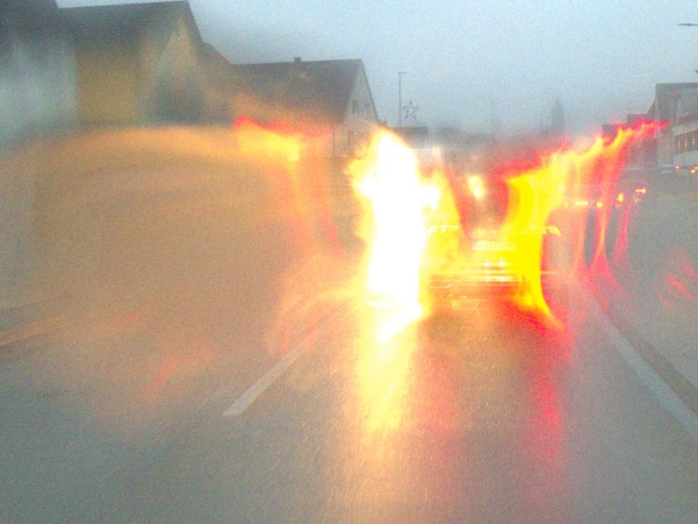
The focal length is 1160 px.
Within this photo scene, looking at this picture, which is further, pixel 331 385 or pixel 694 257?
pixel 694 257

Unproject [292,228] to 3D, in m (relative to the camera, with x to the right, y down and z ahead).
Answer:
(-1.47, -0.83, 30.34)

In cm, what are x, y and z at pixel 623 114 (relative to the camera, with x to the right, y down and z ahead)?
(543, -278, 2249)

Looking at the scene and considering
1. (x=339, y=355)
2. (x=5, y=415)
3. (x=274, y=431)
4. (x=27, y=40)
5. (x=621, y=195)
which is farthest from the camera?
(x=27, y=40)

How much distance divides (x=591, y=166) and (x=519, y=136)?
150 ft

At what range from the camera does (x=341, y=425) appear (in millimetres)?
7783

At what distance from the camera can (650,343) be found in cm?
1147

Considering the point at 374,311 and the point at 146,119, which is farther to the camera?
the point at 146,119

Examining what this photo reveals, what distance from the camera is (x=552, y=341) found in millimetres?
12402

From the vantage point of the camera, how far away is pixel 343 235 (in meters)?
33.4

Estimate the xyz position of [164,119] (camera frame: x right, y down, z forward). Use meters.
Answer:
(-11.05, -8.18, 70.38)

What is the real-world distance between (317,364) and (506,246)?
11.5 ft

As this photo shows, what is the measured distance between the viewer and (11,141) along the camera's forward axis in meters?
57.2

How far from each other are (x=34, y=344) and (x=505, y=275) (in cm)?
524

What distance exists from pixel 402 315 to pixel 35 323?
13.8 feet

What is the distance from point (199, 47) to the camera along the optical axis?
74.0m

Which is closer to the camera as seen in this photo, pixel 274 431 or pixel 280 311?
pixel 274 431

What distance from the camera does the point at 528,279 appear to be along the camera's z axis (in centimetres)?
1294

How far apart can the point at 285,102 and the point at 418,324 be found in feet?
166

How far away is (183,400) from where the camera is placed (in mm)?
8758

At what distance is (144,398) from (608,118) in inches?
610

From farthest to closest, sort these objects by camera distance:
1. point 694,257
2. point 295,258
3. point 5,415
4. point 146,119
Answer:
point 146,119
point 295,258
point 694,257
point 5,415

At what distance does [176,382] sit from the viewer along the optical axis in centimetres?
974
